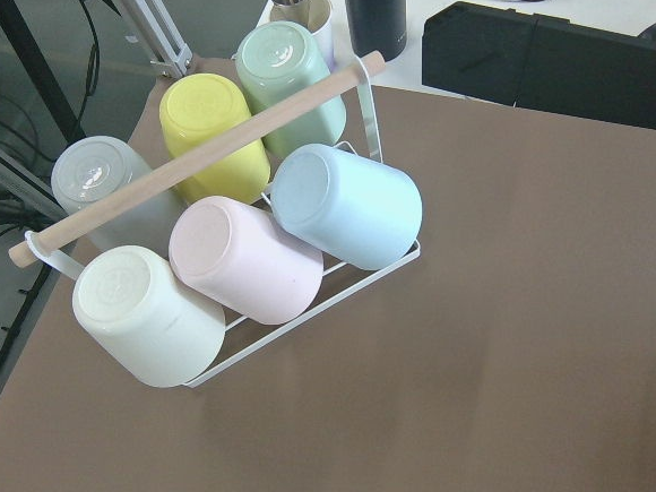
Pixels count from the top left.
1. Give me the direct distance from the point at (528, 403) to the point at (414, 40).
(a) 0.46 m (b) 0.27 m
(a)
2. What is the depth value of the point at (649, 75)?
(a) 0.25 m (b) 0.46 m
(b)
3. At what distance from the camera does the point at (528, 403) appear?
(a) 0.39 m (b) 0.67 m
(a)
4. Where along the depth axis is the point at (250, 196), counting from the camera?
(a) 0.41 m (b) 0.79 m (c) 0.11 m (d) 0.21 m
(a)
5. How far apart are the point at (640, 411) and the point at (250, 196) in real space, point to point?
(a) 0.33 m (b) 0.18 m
(a)
